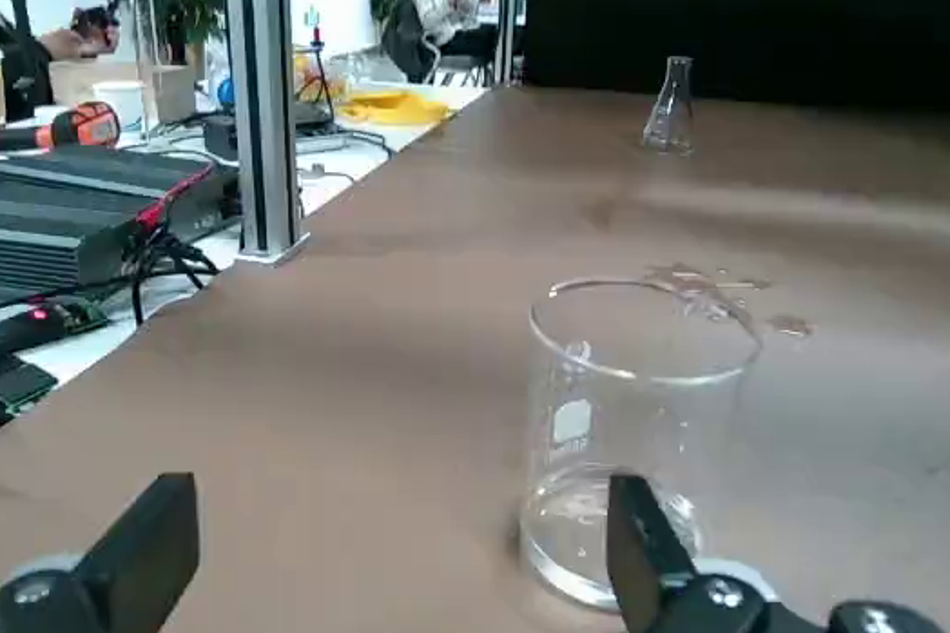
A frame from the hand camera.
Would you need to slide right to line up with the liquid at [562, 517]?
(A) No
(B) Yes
B

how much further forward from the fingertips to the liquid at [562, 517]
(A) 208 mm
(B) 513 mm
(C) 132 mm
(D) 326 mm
C

